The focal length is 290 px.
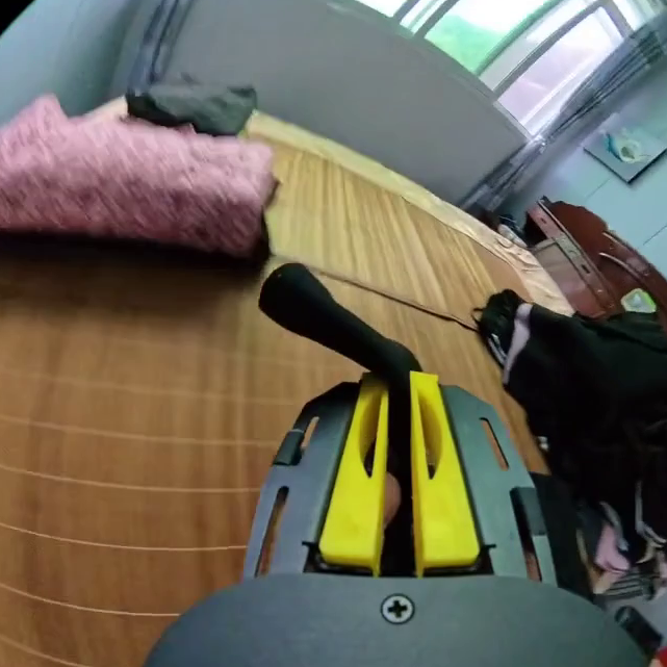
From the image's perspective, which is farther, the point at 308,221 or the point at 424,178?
the point at 424,178

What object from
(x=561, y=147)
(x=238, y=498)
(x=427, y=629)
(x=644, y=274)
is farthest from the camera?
(x=561, y=147)

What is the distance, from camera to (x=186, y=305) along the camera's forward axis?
420 millimetres

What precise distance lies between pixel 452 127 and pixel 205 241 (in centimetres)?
206.2

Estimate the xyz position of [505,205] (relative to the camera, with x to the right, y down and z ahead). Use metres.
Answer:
(1.412, -1.174, 2.159)

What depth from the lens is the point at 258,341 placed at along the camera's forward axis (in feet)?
1.432

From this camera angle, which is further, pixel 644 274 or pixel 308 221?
pixel 644 274

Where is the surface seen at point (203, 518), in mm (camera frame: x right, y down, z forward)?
(-151, 189, 265)

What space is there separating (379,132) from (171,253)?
184.6 cm

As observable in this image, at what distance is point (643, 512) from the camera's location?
381 millimetres

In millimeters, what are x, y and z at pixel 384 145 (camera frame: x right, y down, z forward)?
(283, -1299, 1803)

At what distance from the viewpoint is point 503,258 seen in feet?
4.431

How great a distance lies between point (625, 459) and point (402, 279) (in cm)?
74.3

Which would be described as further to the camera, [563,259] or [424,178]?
[424,178]

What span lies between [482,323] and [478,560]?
2.665 feet

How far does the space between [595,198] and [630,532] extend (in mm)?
2158

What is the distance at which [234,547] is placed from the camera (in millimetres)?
256

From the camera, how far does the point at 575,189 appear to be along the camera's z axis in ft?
5.258

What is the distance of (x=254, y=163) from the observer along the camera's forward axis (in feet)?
1.532

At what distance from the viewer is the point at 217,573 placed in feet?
0.760

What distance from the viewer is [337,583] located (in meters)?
0.044

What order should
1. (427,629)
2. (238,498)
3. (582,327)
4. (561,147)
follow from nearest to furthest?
(427,629)
(238,498)
(582,327)
(561,147)

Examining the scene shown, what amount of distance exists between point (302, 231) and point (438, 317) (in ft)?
1.248
